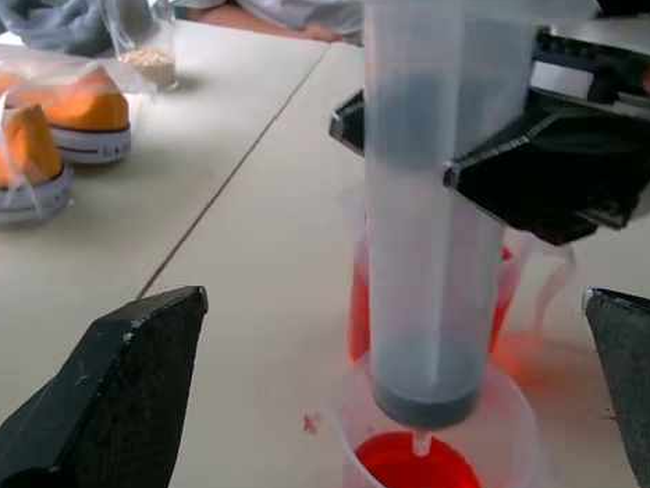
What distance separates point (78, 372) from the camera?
around 6.7 cm

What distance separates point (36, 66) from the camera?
around 42.1 cm

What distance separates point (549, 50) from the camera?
around 16.2 cm

